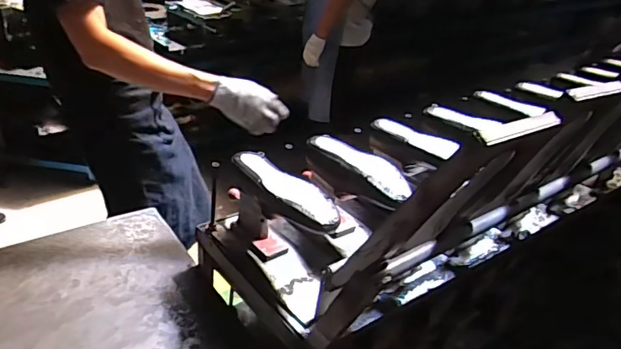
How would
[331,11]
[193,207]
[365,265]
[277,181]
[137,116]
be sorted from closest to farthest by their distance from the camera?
[365,265] → [277,181] → [137,116] → [193,207] → [331,11]

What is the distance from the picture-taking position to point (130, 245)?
1150mm

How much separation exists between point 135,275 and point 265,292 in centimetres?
31.6

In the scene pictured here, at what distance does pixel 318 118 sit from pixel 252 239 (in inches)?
63.87

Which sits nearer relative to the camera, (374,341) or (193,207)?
(374,341)

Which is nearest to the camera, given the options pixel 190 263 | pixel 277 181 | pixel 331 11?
pixel 277 181

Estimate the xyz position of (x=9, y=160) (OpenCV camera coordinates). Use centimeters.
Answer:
(-156.5, -7.6, 246.6)

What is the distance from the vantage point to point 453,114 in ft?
4.204

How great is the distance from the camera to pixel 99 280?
1.018 metres

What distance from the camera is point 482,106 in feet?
4.561

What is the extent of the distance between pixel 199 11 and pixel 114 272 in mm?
1884

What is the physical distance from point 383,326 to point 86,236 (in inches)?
28.49

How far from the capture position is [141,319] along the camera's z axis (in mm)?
949

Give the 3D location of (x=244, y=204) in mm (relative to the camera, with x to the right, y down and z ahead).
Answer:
(-142, 65, 1046)

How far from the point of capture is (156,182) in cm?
140.5

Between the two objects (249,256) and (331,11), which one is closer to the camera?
(249,256)

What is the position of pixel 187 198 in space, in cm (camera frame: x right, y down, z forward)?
(-39.8, 7.7, 156.8)

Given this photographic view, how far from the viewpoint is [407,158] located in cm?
116.6

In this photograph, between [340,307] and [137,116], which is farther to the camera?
[137,116]

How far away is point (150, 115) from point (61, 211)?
1345mm

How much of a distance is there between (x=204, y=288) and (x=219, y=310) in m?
0.067

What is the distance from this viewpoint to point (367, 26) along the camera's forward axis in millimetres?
2533

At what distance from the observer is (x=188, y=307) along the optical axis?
3.247 feet
